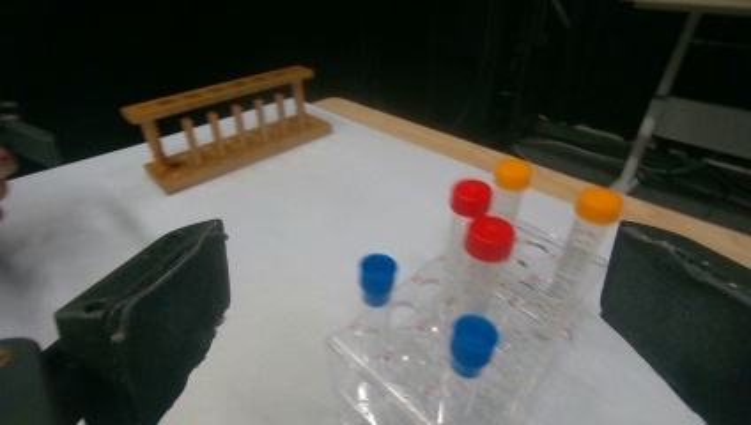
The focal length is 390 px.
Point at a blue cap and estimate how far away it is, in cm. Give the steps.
Position in the image: (475, 339)
Edge pixels: (458, 372), (483, 317)
Span in pixels = sqrt((483 - 458)**2 + (372 - 317)**2) = 60 px
Actual span ~ 2.1 cm
Depth = focal length * actual span / span in pixels = 390 * 2.1 / 60 = 13.7 cm
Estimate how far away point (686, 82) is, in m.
1.503
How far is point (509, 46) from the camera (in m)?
1.485
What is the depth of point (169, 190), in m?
0.426
